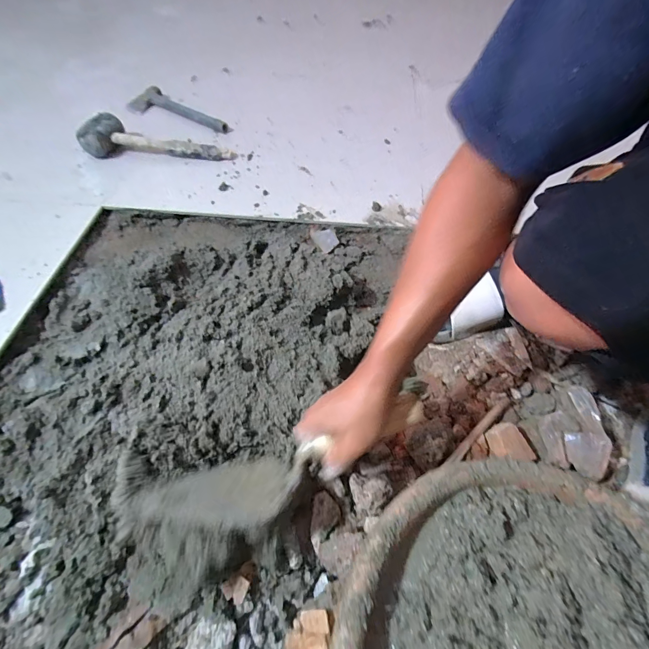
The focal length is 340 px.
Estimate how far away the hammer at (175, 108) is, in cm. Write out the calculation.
Edge pixels: (126, 105), (231, 130)
Real span across the line of sight ≈ 25.6 cm
Apparent span = √((231 - 126)² + (130 - 105)²) = 108 px
Distance = focal length · real span / apparent span = 340 · 25.6 / 108 = 80.6 cm
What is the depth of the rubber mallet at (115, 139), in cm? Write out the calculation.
Edge pixels: (83, 150), (236, 153)
Real span across the line of sight ≈ 32.2 cm
Apparent span = √((236 - 83)² + (153 - 150)²) = 153 px
Distance = focal length · real span / apparent span = 340 · 32.2 / 153 = 71.6 cm
